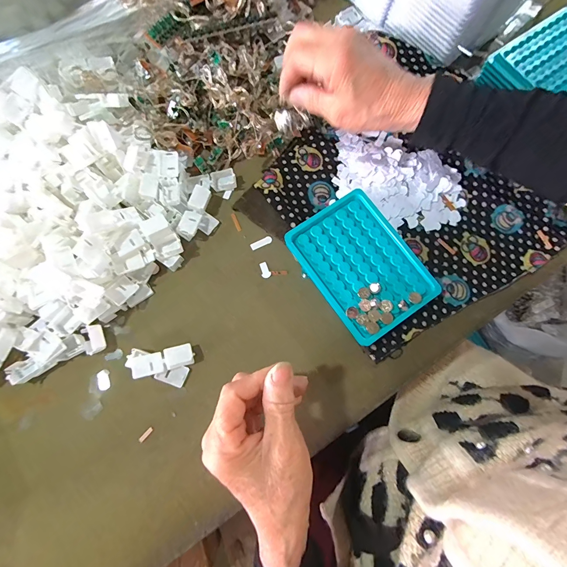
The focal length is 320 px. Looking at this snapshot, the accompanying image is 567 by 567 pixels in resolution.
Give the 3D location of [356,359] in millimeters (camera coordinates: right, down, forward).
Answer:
(72, 75, 315)

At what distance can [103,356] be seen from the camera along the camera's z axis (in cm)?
31.2

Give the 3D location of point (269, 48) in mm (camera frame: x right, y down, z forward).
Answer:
(-17, -286, 391)

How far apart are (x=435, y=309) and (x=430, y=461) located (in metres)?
0.14

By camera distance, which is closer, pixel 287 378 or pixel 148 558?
pixel 287 378

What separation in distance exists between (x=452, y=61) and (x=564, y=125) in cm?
17.6

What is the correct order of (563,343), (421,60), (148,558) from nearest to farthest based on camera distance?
(148,558), (421,60), (563,343)

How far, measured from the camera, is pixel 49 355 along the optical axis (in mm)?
301

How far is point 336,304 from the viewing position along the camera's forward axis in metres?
0.30

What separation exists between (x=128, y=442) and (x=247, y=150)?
31.2 cm

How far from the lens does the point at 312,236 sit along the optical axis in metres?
0.32

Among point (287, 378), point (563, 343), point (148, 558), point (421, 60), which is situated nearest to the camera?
point (287, 378)

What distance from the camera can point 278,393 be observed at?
22.1cm

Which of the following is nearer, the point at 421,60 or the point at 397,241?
the point at 397,241

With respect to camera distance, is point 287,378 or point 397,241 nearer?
point 287,378

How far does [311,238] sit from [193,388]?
18.5 cm

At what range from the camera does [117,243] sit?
30.9 centimetres

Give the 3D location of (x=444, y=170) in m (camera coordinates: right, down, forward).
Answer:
(0.177, -0.124, 0.352)

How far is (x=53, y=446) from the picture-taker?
0.29 metres

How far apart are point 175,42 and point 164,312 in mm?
310

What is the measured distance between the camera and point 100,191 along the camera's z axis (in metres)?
0.31

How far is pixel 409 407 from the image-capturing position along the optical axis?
0.36 metres

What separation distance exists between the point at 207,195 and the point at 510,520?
331 millimetres
